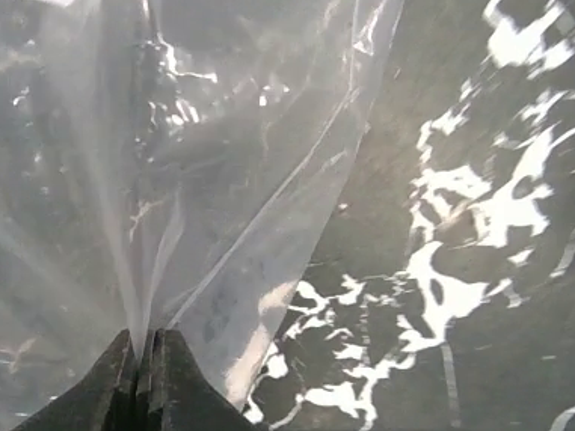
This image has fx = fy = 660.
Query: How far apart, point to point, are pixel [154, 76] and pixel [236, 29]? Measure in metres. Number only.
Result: 0.030
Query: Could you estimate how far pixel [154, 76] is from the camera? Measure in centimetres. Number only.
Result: 21.3
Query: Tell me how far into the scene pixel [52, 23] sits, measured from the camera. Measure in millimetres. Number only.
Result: 208
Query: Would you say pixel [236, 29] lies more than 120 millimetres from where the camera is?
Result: yes
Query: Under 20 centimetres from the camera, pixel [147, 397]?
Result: yes
